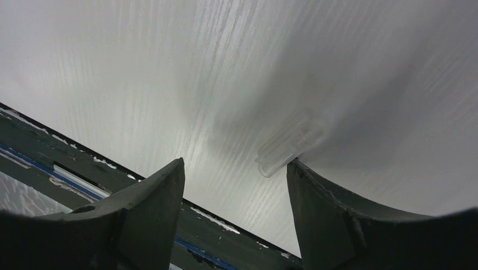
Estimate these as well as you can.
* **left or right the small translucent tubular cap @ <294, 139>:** right
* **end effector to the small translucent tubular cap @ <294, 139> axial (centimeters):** 0.6
